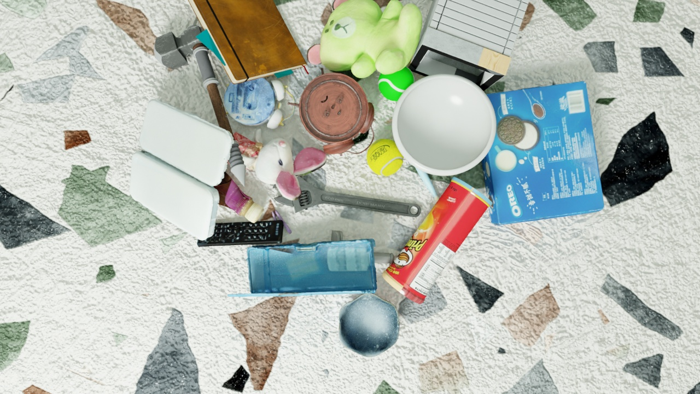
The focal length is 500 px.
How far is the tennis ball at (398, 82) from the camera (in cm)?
89.7
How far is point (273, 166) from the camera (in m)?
0.828
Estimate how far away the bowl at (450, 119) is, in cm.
87.9
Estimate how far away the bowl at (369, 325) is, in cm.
89.0
